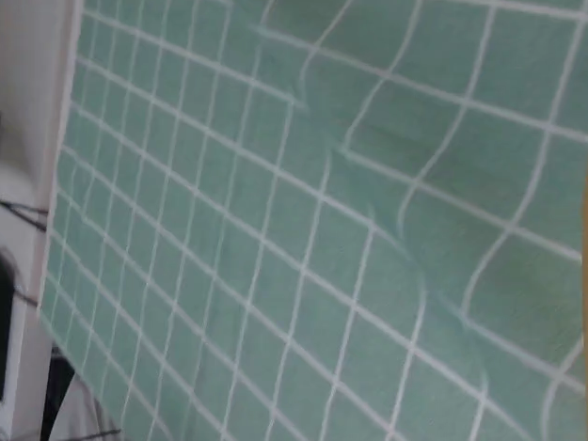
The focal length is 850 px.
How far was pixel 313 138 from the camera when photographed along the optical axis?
18.12 inches

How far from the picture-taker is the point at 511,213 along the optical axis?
0.329 m

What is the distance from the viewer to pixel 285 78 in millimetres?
490

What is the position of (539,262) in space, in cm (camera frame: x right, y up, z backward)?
(9.2, -1.6, -31.3)

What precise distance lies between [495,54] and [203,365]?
12.54 inches

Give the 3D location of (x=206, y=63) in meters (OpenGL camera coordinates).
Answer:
(-0.059, 0.107, -0.592)

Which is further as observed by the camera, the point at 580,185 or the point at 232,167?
the point at 232,167

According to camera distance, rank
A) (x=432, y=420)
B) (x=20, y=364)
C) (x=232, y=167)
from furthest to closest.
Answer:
(x=20, y=364) → (x=232, y=167) → (x=432, y=420)

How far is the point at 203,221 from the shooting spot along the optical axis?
589 mm

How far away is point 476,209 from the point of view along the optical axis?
34.5cm

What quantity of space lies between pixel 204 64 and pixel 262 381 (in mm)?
226

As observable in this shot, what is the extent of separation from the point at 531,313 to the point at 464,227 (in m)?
0.053

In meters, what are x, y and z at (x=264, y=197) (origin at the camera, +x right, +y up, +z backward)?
(-0.017, 0.013, -0.514)

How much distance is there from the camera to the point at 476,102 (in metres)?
0.354

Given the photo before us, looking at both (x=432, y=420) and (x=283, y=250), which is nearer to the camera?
(x=432, y=420)

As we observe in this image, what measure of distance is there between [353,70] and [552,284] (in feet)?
0.566

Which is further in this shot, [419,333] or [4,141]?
[4,141]

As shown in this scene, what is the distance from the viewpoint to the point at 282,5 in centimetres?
49.6

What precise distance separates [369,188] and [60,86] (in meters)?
0.550

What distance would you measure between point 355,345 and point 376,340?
2.0 cm

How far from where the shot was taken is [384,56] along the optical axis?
414 millimetres

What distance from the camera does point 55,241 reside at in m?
0.901

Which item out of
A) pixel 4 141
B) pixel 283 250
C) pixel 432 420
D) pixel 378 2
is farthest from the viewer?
pixel 4 141
